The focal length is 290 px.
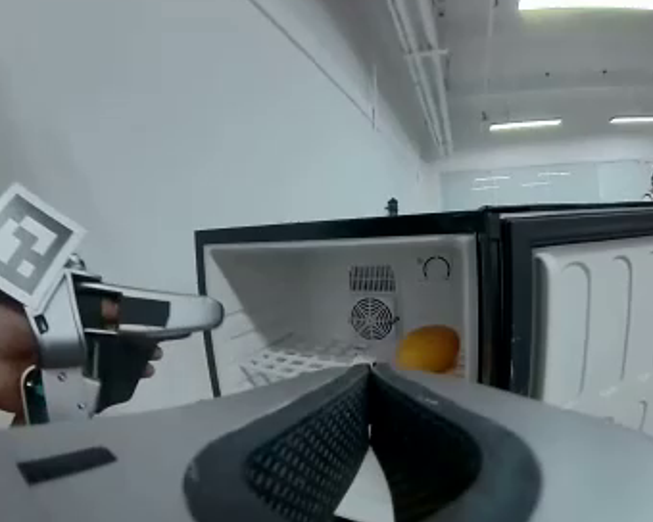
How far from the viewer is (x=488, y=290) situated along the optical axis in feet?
0.692

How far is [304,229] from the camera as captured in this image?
0.335 metres

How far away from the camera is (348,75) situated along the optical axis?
1643mm

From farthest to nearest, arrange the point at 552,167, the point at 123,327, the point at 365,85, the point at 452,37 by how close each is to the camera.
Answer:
the point at 552,167
the point at 452,37
the point at 365,85
the point at 123,327

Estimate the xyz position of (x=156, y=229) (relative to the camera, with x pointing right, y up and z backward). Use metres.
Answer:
(-0.396, 0.064, -0.643)

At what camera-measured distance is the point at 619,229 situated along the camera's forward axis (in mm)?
179

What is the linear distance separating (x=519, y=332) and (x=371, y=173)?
6.486ft

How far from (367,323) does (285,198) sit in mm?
722

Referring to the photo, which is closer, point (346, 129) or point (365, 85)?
point (346, 129)

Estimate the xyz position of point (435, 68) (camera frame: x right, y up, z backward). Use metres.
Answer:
(0.940, 1.737, -2.130)

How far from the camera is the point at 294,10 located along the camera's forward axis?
41.85 inches

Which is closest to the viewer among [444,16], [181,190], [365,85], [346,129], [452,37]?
[181,190]

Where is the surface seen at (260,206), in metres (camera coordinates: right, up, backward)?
(-0.228, 0.182, -0.978)

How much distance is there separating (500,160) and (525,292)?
4699mm

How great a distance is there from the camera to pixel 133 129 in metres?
0.561

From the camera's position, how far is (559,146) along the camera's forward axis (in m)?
3.345

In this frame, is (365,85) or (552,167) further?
(552,167)

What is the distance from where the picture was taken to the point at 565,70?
8.170 feet

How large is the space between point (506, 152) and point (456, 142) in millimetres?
823

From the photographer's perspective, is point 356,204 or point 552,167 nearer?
point 356,204

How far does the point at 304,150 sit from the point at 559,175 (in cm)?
430.5

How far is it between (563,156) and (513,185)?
95.0cm

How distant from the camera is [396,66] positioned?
8.430 ft
